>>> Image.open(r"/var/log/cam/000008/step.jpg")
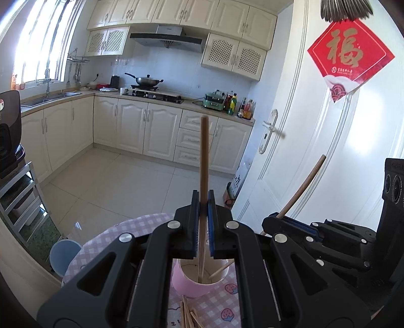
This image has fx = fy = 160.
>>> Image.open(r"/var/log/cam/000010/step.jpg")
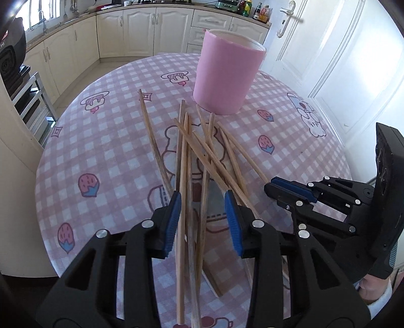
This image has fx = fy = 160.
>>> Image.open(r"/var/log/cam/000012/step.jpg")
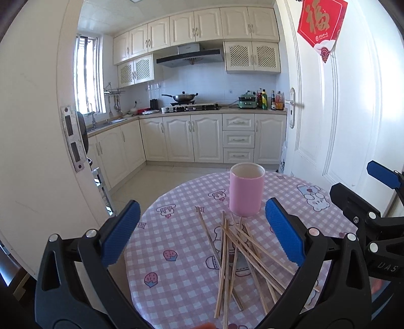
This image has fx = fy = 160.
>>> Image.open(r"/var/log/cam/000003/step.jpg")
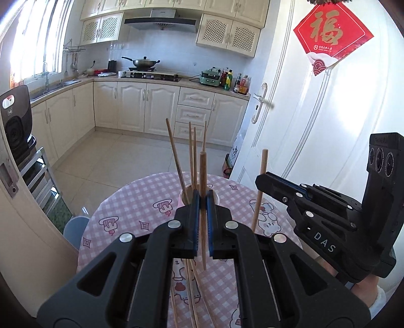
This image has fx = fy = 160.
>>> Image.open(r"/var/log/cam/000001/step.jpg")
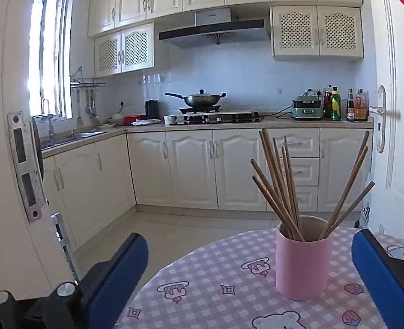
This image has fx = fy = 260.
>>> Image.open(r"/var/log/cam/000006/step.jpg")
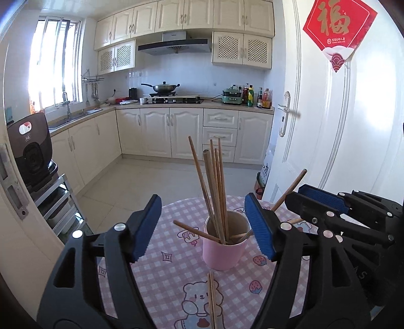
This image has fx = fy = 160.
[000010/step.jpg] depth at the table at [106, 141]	16 cm
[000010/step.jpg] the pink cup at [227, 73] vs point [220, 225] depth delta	3 cm
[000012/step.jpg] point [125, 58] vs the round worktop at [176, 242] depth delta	168 cm
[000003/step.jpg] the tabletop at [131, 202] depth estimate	37 cm
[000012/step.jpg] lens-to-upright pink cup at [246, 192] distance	32 cm
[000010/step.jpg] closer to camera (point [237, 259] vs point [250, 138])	Point [237, 259]
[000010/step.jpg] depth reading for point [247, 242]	7 cm
